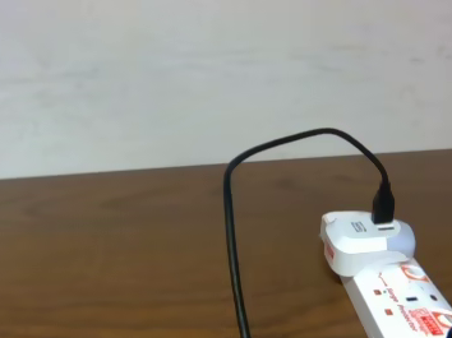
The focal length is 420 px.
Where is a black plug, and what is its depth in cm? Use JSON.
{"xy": [383, 198], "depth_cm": 33.7}
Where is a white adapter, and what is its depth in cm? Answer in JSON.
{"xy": [406, 314], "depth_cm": 30.1}
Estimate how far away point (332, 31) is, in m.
0.535
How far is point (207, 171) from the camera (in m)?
0.605
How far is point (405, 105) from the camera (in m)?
0.588
